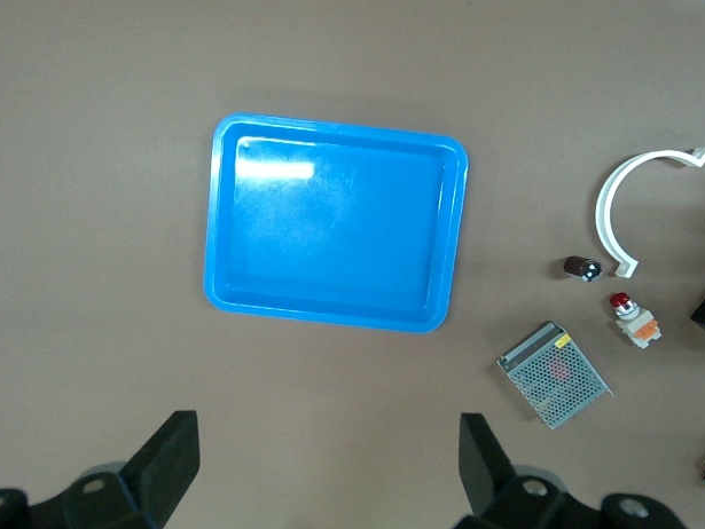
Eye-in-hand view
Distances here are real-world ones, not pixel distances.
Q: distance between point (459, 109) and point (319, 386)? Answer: 17.2 in
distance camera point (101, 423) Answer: 26.1 in
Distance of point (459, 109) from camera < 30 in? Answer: yes
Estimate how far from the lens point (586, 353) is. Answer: 25.3 in
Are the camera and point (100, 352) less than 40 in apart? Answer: yes
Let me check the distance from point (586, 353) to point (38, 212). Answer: 31.8 in
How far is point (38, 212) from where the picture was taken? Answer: 24.4 in
